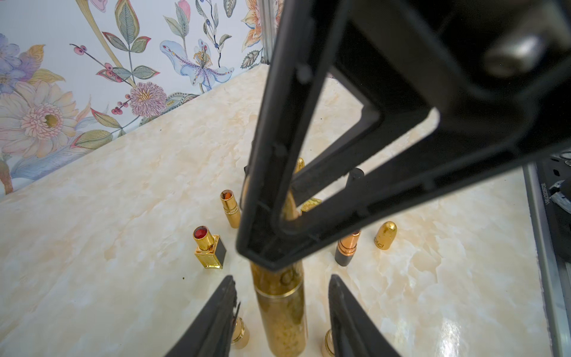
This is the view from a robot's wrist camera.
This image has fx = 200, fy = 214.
In this image, the depth of the copper lipstick at column 347, row 247 is roughly 8.4 in.
In this photo, of the loose cap at column 386, row 234 and the point at column 172, row 135, the more distant one is the point at column 172, row 135.
The depth at the square lipstick at column 208, row 250 is 8.8 in.
The round lipstick at column 230, row 208 has a depth from the camera of 10.1 in.
